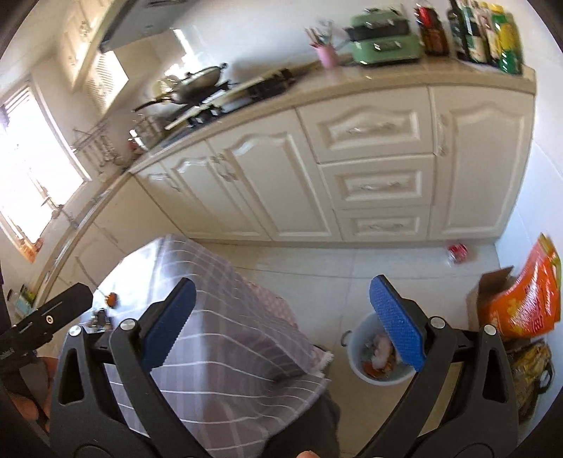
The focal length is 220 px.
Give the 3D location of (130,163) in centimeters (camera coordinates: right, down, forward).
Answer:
(-134.4, -47.9, 152.1)

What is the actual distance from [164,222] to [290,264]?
98.0 centimetres

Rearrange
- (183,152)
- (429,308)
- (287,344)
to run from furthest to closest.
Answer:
(183,152), (429,308), (287,344)

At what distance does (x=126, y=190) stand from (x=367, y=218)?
4.735ft

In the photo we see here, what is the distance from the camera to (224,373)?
0.197 meters

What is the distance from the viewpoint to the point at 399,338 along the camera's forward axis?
0.075 meters

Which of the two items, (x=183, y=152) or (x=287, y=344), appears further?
(x=183, y=152)

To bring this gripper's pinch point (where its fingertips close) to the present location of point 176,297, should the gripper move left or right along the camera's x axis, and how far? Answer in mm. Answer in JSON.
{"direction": "left", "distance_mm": 52}

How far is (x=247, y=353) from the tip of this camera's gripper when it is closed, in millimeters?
204

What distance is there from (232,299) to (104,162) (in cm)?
193.9

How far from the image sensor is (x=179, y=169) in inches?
39.80

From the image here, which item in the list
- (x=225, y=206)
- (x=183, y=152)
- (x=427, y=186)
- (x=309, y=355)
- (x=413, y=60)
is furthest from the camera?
(x=225, y=206)

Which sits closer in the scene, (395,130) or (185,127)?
(395,130)

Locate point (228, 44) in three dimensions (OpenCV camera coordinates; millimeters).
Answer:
(-315, -1004, 934)

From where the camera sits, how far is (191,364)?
205 mm

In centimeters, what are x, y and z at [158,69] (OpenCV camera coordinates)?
(-93.0, -110.7, 114.3)

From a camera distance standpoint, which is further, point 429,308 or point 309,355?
point 429,308

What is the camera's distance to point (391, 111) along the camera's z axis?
505mm

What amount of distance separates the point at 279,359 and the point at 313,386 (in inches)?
3.10

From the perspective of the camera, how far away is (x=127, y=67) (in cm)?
88.7

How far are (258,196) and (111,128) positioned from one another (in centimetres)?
169.6

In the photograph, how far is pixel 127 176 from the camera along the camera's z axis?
117.1 centimetres

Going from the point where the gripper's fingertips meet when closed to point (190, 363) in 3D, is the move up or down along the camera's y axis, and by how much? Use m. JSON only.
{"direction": "down", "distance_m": 0.141}

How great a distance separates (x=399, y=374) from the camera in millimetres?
488

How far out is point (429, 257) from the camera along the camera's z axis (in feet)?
2.821

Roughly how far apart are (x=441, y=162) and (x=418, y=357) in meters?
0.712

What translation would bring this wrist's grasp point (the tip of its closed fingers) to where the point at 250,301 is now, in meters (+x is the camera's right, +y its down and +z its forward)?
(-0.070, 0.140, 0.305)
